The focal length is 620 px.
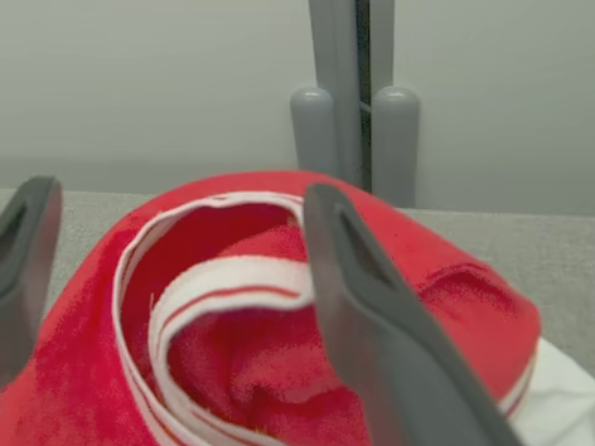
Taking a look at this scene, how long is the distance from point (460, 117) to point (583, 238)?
291mm

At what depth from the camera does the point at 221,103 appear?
57.9 cm

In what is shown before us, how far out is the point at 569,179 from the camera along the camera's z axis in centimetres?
58.8

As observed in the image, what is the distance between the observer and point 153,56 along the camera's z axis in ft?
1.78

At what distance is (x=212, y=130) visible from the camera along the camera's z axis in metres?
0.61

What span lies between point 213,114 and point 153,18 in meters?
0.11

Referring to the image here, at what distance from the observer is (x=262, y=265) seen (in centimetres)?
15.9

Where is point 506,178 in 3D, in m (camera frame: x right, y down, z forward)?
(0.187, -0.043, 0.603)

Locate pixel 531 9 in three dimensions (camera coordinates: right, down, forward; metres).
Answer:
(0.167, -0.156, 0.468)

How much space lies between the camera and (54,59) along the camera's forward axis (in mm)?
563

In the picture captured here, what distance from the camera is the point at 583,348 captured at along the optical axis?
0.780ft

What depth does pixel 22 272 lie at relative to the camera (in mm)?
80

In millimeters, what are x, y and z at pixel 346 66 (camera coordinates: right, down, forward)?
(41, -136, 537)

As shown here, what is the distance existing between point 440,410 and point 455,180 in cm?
56.3

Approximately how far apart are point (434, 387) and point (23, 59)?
599 millimetres

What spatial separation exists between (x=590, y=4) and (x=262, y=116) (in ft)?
0.89

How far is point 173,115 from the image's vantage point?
1.956 feet
